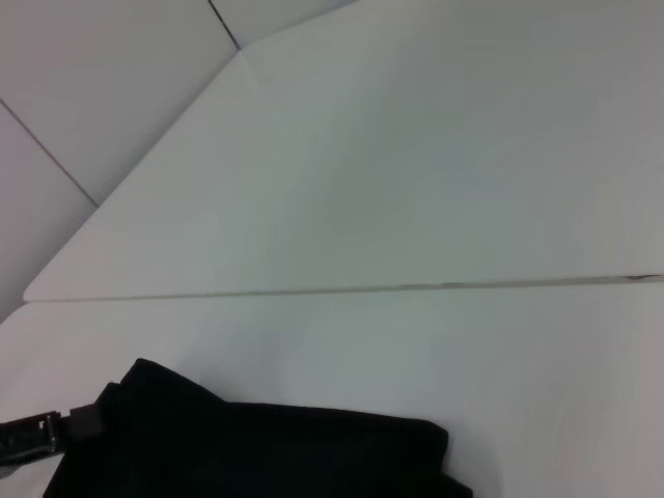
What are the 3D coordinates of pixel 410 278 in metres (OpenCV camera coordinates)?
(0.050, 0.020, 0.438)

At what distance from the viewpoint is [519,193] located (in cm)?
44.8

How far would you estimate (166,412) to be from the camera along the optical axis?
43.0cm

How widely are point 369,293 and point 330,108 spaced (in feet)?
1.128

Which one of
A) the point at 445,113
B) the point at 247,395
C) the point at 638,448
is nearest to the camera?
the point at 638,448

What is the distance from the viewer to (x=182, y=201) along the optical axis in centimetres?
74.8

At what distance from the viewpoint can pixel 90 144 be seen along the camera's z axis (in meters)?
0.901

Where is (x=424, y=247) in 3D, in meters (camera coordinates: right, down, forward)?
(0.063, -0.002, 0.455)

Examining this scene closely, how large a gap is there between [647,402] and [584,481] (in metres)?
0.049

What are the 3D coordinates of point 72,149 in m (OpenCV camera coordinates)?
(-0.368, -0.139, 0.878)

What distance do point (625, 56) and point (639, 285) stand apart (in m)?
0.252

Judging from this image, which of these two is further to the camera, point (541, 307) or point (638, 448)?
point (541, 307)

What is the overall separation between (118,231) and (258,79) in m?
0.325

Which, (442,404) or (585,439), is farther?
(442,404)

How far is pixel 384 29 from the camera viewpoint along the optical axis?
2.730 feet

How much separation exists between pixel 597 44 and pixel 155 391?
17.99 inches

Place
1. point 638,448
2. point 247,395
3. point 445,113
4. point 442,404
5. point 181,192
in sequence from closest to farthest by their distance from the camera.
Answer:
point 638,448, point 442,404, point 247,395, point 445,113, point 181,192

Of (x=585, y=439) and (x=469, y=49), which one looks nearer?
(x=585, y=439)

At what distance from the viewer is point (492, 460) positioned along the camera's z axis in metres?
0.309

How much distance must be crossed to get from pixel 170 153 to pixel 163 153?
0.074ft

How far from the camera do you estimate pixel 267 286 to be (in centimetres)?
52.0

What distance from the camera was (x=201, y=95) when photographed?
1.034m

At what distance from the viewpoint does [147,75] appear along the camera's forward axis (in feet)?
3.193
